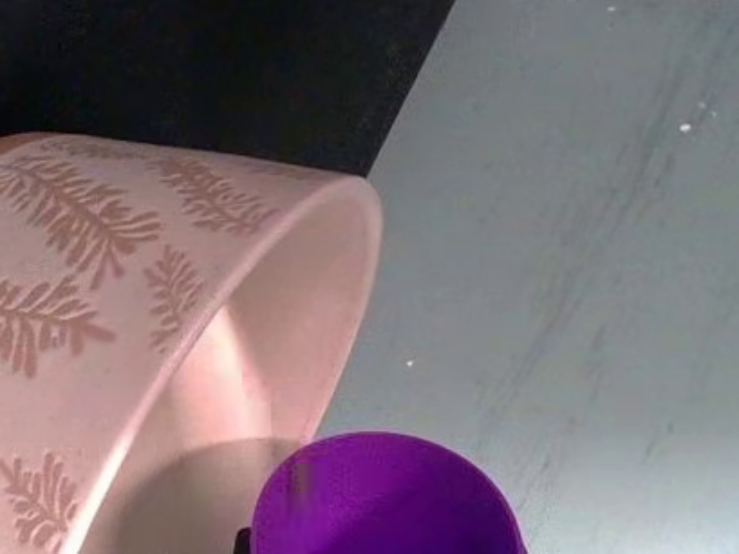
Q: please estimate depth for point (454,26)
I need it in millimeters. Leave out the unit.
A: 761
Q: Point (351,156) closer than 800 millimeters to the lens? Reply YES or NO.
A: YES
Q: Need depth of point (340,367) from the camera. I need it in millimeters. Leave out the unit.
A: 222
